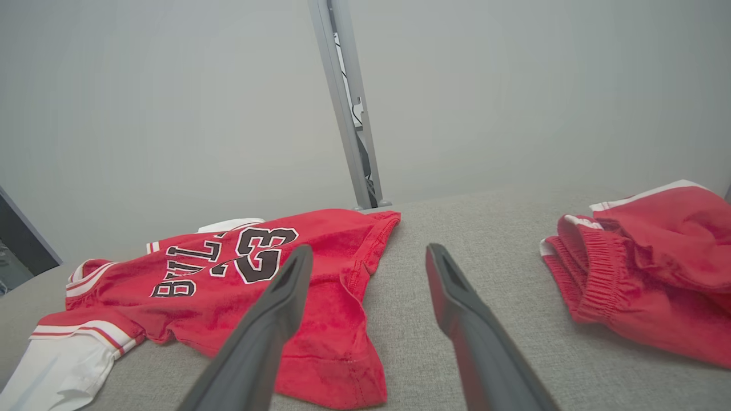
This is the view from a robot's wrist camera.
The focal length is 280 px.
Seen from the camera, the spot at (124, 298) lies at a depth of 30.8 centimetres.
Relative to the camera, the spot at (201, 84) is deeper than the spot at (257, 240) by 27.7 centimetres.
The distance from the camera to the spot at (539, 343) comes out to 19.1 centimetres.
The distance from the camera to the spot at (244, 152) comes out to 69.2 centimetres.
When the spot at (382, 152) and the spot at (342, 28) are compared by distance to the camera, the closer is the spot at (342, 28).
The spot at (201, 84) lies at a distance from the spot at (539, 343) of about 74.2 centimetres.
